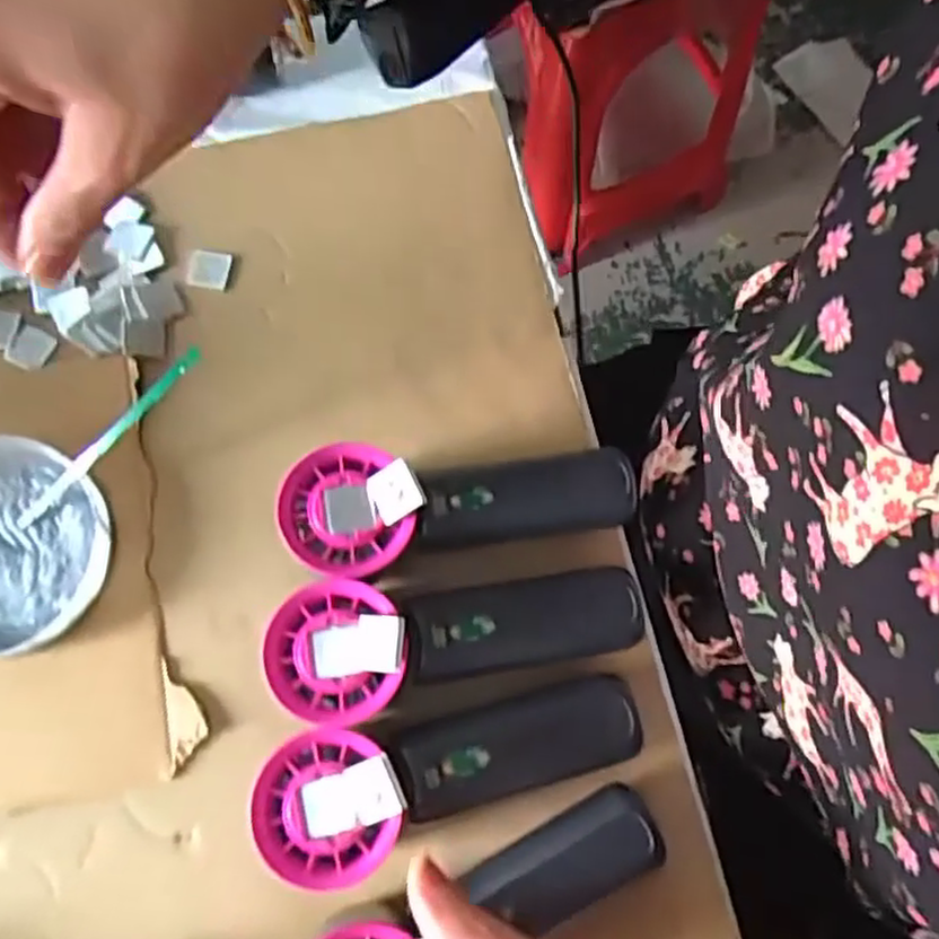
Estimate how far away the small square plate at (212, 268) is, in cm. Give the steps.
Edges: (186, 266), (231, 273)
Actual span ≈ 2.4 cm
Span in the image = √((231 − 186)² + (273 − 266)²) = 46 px
Focal length ≈ 810 px
Depth = focal length × actual span / span in the image = 810 × 2.4 / 46 = 42.3 cm
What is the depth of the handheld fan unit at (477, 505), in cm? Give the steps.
Edges: (276, 510), (633, 510)
Actual span ≈ 15.5 cm
Span in the image = 633 − 276 = 357 px
Depth = focal length × actual span / span in the image = 810 × 15.5 / 357 = 35.2 cm
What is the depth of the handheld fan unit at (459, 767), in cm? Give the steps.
Edges: (254, 844), (616, 677)
Actual span ≈ 15.9 cm
Span in the image = √((616 − 254)² + (844 − 677)²) = 399 px
Depth = focal length × actual span / span in the image = 810 × 15.9 / 399 = 32.3 cm
